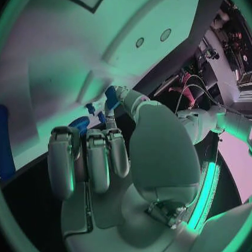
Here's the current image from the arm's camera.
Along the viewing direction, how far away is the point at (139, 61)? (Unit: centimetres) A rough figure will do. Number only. 12
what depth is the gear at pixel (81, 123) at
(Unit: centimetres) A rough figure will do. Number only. 16
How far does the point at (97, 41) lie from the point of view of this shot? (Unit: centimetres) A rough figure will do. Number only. 5
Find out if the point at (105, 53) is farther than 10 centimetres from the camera no
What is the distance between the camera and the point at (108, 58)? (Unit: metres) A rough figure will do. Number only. 0.08
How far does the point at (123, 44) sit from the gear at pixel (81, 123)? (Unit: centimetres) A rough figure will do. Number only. 15
